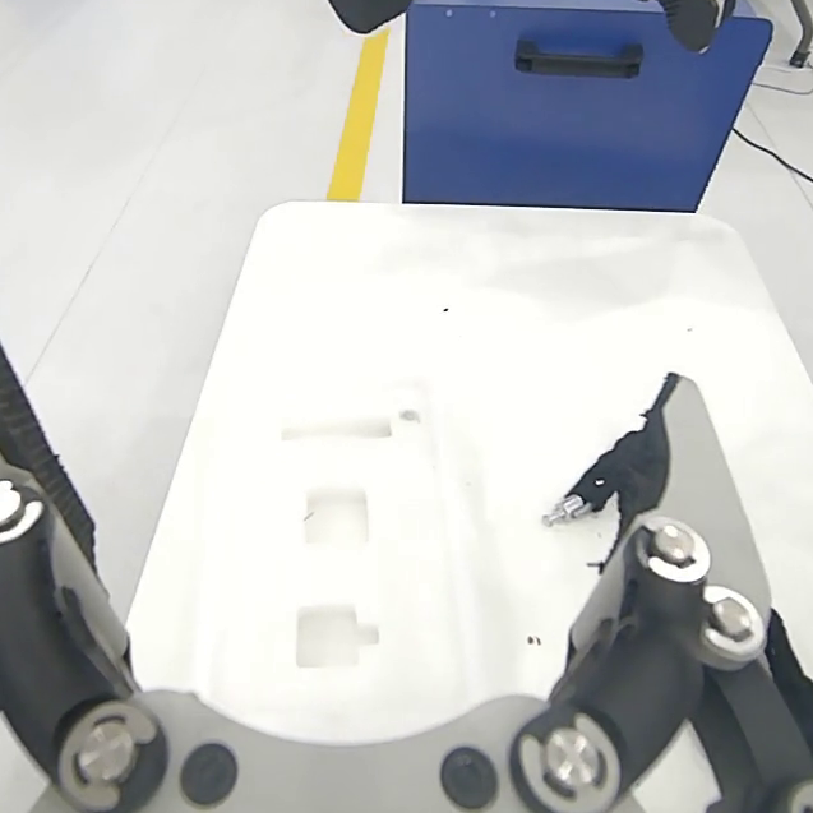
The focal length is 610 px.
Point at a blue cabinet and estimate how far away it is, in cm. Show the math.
Pixel: (569, 148)
Edge pixels: (404, 77), (749, 88)
Span in pixels = sqrt((749 - 404)**2 + (88 - 77)**2) = 345 px
Actual span ~ 40.6 cm
Depth = focal length * actual span / span in pixels = 610 * 40.6 / 345 = 71.8 cm
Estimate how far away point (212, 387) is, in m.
0.58
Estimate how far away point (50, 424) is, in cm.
132.2
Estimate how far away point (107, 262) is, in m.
1.67
